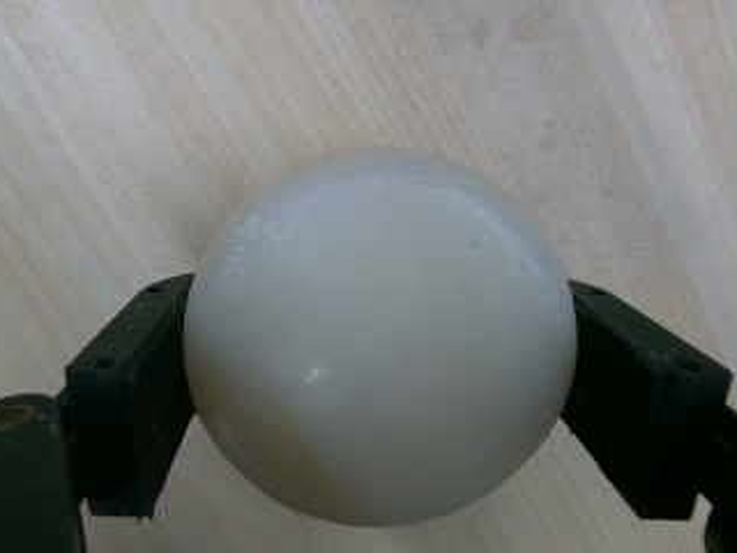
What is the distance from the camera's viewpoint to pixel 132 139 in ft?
0.362

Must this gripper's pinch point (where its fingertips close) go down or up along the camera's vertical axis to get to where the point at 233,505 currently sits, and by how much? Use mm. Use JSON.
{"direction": "down", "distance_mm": 55}

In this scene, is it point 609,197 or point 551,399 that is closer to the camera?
point 551,399

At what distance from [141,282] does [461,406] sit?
0.270ft

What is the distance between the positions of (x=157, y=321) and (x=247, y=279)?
0.64 inches

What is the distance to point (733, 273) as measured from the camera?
0.450 feet

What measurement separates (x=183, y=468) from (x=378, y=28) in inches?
4.76

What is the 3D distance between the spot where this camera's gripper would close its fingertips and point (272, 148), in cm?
4.4

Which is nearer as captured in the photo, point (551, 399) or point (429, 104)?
point (551, 399)

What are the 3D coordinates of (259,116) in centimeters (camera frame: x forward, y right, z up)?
(11.3, -2.5, 3.7)

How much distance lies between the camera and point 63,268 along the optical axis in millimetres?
115

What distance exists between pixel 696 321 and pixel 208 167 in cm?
13.2

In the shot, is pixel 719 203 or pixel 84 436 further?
pixel 719 203

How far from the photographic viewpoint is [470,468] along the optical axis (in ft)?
0.269

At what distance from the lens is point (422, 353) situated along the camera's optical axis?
7.6 cm

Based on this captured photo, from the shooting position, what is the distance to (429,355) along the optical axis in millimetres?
76

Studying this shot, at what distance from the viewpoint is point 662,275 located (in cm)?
13.5

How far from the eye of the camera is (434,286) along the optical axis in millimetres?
75

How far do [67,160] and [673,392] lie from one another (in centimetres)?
12.5

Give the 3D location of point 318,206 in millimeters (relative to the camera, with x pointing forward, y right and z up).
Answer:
(73, -7, 10)

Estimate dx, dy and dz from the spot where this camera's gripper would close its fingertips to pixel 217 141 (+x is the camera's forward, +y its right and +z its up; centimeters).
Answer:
(0.0, -3.4, 4.0)

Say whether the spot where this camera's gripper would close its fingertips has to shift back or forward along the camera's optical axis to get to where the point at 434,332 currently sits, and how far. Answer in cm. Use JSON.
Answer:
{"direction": "back", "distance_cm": 3.7}

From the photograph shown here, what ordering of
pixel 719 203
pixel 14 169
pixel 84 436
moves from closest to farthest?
1. pixel 84 436
2. pixel 14 169
3. pixel 719 203

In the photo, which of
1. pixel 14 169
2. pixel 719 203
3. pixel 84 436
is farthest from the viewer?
pixel 719 203

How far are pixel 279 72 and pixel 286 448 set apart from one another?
8.1 centimetres

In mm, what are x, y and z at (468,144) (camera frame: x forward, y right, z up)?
(121, 23, 31)

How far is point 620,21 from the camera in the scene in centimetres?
11.9
